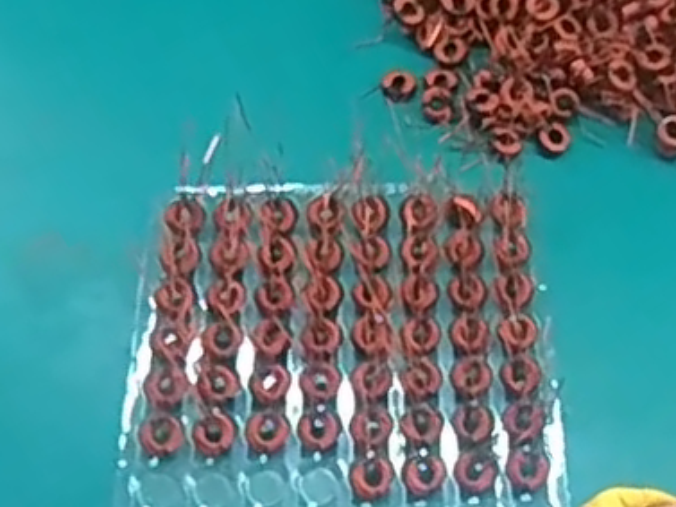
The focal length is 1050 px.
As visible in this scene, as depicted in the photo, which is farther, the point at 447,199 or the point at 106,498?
the point at 447,199

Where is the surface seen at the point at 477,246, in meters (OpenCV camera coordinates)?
(0.102, -0.005, 0.760)

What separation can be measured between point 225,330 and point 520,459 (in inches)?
8.74

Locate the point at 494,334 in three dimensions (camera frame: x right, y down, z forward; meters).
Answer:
(0.108, 0.056, 0.724)

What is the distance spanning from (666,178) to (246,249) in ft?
1.067

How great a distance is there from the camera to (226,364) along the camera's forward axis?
2.405 ft

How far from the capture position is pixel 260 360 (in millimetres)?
733

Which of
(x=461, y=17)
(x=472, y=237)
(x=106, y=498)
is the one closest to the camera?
(x=106, y=498)

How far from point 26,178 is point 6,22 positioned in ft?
0.537

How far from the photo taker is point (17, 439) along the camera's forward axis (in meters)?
0.726

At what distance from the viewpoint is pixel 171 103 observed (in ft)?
2.890

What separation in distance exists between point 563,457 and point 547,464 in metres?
0.012

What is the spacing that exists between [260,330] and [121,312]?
0.098 m

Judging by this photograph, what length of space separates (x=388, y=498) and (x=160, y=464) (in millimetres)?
148

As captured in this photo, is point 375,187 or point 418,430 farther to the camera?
point 375,187

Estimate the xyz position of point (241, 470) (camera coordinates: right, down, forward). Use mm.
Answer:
(-61, 141, 697)

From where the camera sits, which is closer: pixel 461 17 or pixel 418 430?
pixel 418 430

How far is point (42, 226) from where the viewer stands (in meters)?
0.833

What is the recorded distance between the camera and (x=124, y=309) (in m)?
0.761

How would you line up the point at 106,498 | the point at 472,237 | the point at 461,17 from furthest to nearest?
the point at 461,17
the point at 472,237
the point at 106,498

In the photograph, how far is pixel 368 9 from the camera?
89.2cm

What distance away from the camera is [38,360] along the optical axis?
0.761 metres

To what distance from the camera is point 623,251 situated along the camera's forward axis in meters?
0.754
